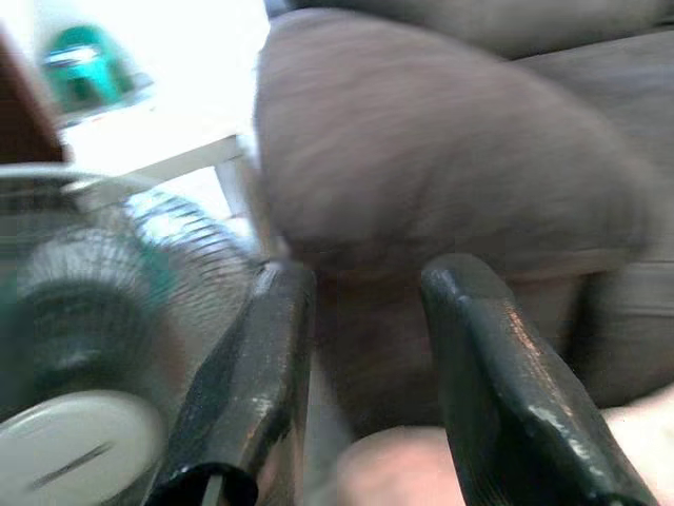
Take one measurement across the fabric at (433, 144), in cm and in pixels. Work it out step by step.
Actual size ≈ 22.9 cm
Edge pixels: (260, 143), (623, 146)
Apparent size = √((623 − 260)² + (146 − 143)²) = 363 px
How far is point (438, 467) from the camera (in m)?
0.34
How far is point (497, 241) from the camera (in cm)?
24.5
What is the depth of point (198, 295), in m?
0.38
